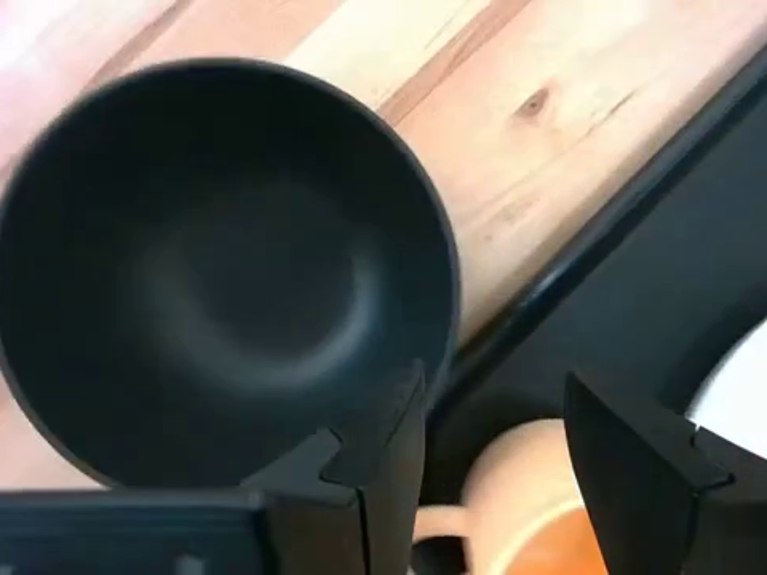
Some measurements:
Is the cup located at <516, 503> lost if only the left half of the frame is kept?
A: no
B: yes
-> B
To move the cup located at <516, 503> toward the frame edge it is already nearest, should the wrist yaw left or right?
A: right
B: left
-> B
